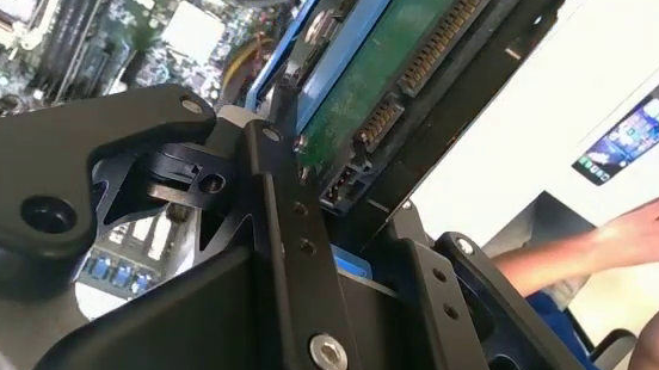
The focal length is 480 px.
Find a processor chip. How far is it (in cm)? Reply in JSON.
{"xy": [195, 31], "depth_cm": 45.5}
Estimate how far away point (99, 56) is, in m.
0.464
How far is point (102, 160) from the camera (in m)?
0.084
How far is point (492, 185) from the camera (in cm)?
60.7
